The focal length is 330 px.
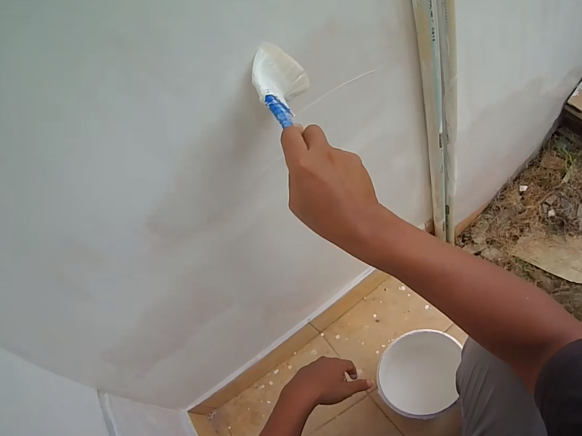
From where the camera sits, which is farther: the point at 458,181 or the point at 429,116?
the point at 458,181

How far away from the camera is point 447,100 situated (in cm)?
54.1

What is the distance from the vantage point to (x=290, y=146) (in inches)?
11.87

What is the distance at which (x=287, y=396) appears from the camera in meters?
0.39

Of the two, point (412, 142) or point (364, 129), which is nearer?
point (364, 129)

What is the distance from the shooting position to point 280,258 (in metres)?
0.63

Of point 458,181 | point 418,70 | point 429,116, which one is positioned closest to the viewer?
point 418,70

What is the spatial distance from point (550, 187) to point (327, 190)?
1148 millimetres

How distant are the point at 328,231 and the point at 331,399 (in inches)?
10.05

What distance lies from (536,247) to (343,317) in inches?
26.55

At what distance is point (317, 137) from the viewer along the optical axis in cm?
31.4

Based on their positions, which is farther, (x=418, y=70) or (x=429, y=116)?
(x=429, y=116)

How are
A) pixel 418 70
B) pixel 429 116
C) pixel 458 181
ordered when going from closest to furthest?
1. pixel 418 70
2. pixel 429 116
3. pixel 458 181

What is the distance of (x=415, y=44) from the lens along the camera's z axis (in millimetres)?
459

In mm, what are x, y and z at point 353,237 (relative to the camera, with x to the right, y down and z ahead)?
(56, 18, 292)

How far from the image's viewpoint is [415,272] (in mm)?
274

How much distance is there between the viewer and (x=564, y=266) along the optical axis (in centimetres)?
75.5

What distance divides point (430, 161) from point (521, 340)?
504 millimetres

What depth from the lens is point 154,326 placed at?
536mm

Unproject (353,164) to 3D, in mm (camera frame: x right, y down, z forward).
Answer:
(59, -51, 306)

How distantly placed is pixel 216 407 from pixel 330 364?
592 millimetres

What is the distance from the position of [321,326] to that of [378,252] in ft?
2.18

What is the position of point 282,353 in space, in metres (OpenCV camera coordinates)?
(-0.035, 0.364, 0.837)
